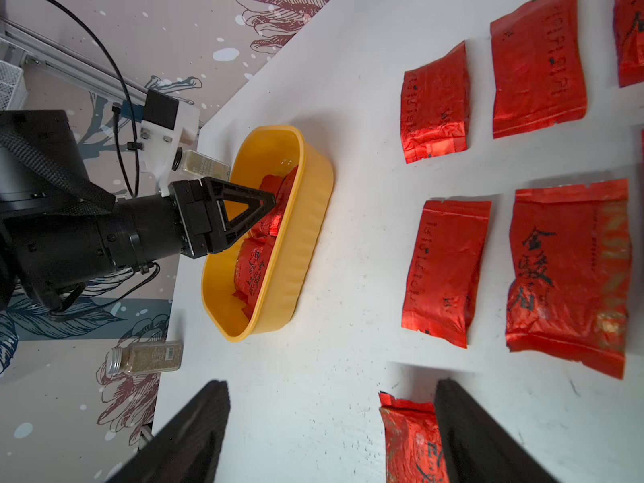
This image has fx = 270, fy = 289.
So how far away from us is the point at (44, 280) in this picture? 20.5 centimetres
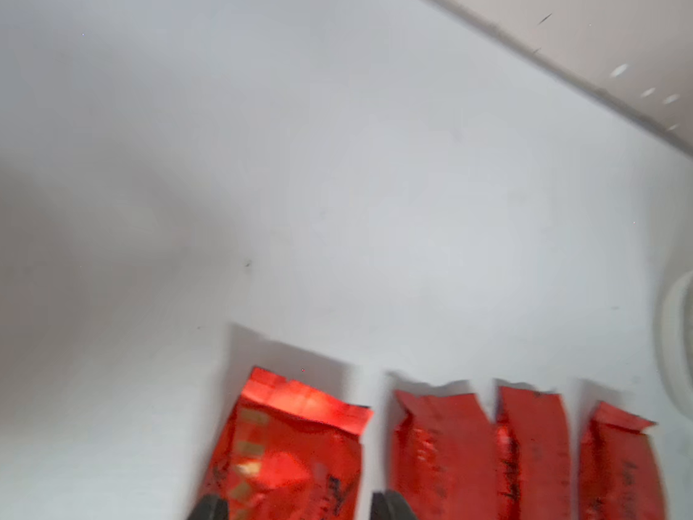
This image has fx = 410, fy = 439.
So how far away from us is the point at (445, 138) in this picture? 25.0 centimetres
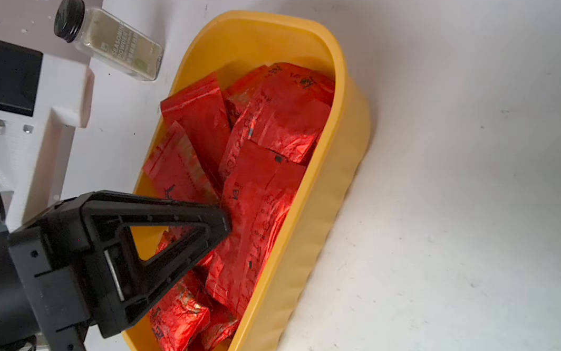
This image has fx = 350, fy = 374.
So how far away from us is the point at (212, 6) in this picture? 40.7 centimetres
